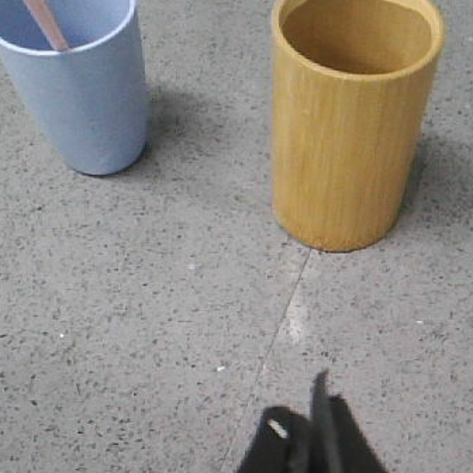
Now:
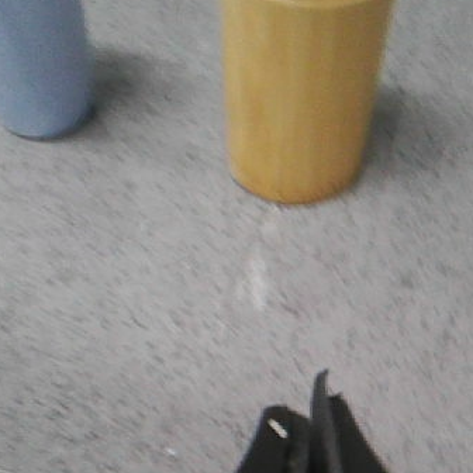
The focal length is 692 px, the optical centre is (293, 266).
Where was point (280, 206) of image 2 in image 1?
[321, 252]
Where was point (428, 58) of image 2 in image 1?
[466, 106]
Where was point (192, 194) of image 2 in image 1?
[239, 237]
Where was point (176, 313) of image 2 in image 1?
[223, 354]
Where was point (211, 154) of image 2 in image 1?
[258, 197]
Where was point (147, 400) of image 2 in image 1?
[196, 438]
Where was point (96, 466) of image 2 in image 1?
out of view
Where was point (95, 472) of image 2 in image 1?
out of view
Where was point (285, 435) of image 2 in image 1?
on the gripper
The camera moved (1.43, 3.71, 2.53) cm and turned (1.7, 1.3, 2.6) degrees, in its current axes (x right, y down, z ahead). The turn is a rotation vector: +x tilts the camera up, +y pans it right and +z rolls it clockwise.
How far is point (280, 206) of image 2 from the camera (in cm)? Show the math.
Same point in image 1: (321, 252)
Lens distortion: small
Without the rotation = (321, 252) rotated by (-1.7, -1.3, -2.6) degrees = (305, 272)
Shift in y = 272 − 206 = 66 px
Pixels from centre = 272 − 266 = 6 px
Depth = (focal length × move down − pixels from centre × move ahead) ÷ shift = (692 × 3.71 − 6 × 2.53) ÷ 66 = (2567.32 − 15.18) ÷ 66 = 2552.14 ÷ 66 = 38.7 cm
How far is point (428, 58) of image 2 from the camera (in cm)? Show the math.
Same point in image 1: (466, 106)
Lens distortion: small
Without the rotation = (466, 106) rotated by (-1.7, -1.3, -2.6) degrees = (441, 121)
Shift in y = 121 − 58 = 63 px
Pixels from centre = 121 − 266 = -145 px
Depth = (focal length × move down − pixels from centre × move ahead) ÷ shift = (692 × 3.71 − (-145) × 2.53) ÷ 63 = (2567.32 − (-366.85)) ÷ 63 = 2934.17 ÷ 63 = 46.6 cm
